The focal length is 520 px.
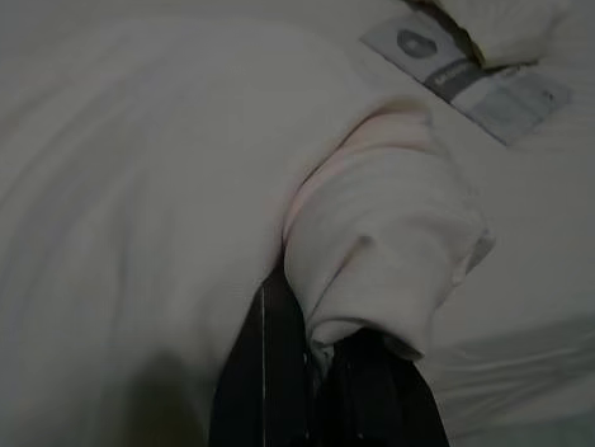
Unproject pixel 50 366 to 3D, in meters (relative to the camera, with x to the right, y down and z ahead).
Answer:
(-0.053, 0.031, 0.107)

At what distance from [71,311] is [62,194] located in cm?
4.2

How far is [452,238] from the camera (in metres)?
0.090

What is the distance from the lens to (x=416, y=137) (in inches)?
4.83

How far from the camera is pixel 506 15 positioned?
577mm

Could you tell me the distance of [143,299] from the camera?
3.98 inches

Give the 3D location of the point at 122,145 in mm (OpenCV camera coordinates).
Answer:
(-51, -22, 143)

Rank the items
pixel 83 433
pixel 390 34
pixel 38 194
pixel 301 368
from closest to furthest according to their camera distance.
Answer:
pixel 301 368
pixel 83 433
pixel 38 194
pixel 390 34

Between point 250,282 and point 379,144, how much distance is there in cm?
4.6

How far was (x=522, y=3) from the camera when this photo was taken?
576 millimetres

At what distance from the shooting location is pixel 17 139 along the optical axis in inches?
6.53

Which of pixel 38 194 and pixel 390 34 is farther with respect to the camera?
pixel 390 34

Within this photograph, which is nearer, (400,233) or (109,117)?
(400,233)

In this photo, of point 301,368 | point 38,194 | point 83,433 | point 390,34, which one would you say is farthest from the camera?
point 390,34

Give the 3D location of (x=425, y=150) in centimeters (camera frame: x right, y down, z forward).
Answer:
(3.0, -1.7, 12.1)

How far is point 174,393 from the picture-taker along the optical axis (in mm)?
91

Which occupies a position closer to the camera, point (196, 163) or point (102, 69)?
point (196, 163)

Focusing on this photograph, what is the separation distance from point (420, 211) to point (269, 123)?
0.056 m

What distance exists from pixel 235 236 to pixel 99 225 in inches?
1.57

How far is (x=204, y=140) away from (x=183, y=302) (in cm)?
5.1

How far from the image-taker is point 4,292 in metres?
0.126

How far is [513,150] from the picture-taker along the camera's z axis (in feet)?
1.714

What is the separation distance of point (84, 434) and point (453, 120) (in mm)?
500
